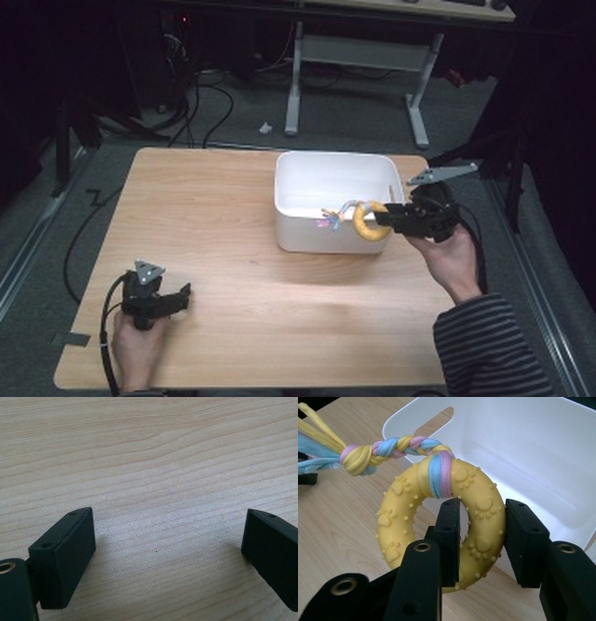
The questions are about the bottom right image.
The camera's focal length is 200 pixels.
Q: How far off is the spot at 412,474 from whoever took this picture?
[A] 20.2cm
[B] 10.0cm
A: B
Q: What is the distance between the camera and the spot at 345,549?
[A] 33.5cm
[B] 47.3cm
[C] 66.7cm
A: A
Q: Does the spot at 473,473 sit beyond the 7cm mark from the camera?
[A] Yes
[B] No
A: A
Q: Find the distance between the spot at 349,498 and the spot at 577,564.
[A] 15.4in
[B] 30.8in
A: A
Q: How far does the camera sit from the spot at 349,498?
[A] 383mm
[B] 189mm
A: A
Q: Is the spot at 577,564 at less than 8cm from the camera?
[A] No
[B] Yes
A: B
